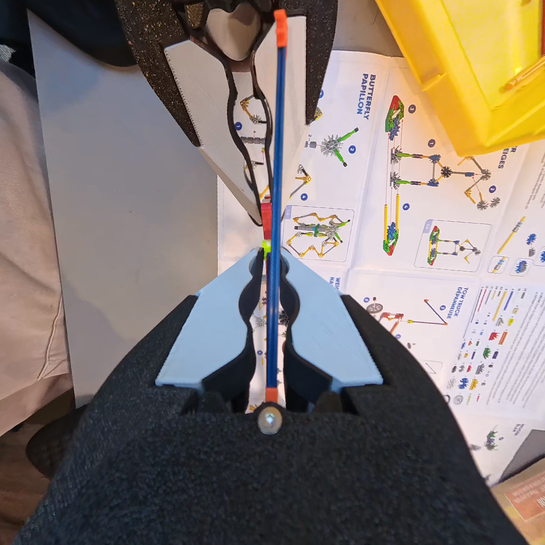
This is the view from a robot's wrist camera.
**Is the spot at <125, 108> more than 98 mm from where the picture was taken? (yes/no)**
Yes

**Depth to the spot at <59, 516>, please. [mm] Reply in plain English.**
About 41 mm.

**What's the z-distance of the spot at <524, 111> from the camera (mm)? Reply in plain English.**
It's about 166 mm away.

**What's the straight distance from the spot at <303, 390> over to the spot at <59, 516> (mm)? Reply in plain English.**
approx 59 mm

**In terms of distance to the camera, which is greater: the spot at <303, 390> or the spot at <31, 240>? Reply in plain English.**
Probably the spot at <31, 240>.

